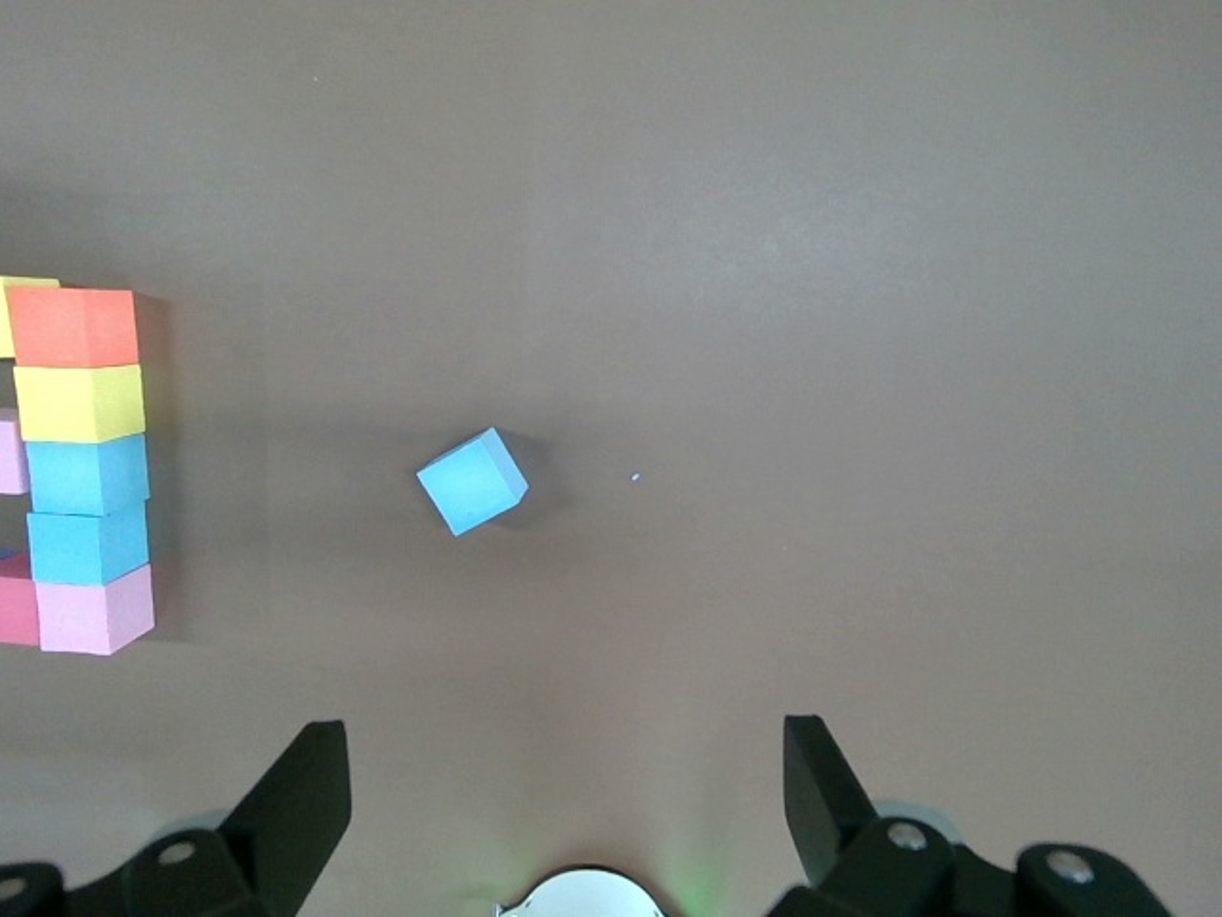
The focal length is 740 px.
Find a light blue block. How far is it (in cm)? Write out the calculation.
Position in the image: (73, 549)
Edges: (86, 517), (92, 584)
Span in pixels = √((92 − 86)² + (584 − 517)²) = 67 px
True span ≈ 5.7 cm
Distance = focal length × true span / span in pixels = 740 × 5.7 / 67 = 63.0 cm
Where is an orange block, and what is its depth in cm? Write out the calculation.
Position in the image: (65, 329)
Edges: (73, 289), (73, 367)
Span in pixels = 367 − 289 = 78 px
True span ≈ 6.1 cm
Distance = focal length × true span / span in pixels = 740 × 6.1 / 78 = 57.9 cm
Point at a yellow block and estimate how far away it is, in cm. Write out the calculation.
Position in the image: (65, 405)
Edges: (78, 370), (80, 443)
Span in pixels = √((80 − 78)² + (443 − 370)²) = 73 px
True span ≈ 5.8 cm
Distance = focal length × true span / span in pixels = 740 × 5.8 / 73 = 58.8 cm
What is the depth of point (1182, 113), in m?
0.57
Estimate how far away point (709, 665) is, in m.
0.67
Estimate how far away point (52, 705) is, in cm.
70.4
